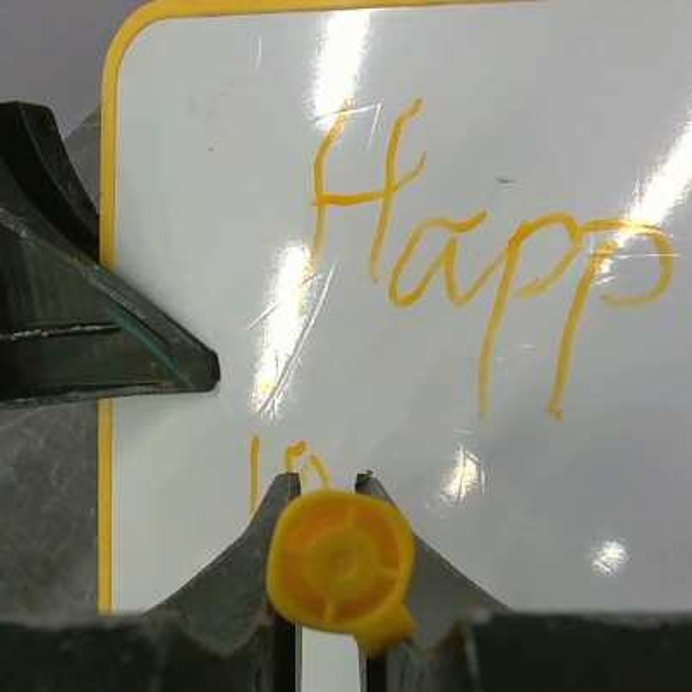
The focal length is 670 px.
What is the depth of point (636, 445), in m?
0.177
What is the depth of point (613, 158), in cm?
16.7
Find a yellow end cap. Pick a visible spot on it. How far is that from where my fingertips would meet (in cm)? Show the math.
Where the fingertips would meet: pixel (330, 495), depth ≈ 14.9 cm
Yellow end cap: pixel (340, 558), depth ≈ 8.1 cm
Forward = object depth - fingertip depth = 8.1 - 14.9 = -6.8 cm
Right of the fingertips ≈ 0.2 cm
Down from the fingertips ≈ -0.1 cm
Total distance = √(forward² + right² + down²) = √((-6.8)² + 0.2² + (-0.1)²) = 6.8 cm
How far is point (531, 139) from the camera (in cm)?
17.4
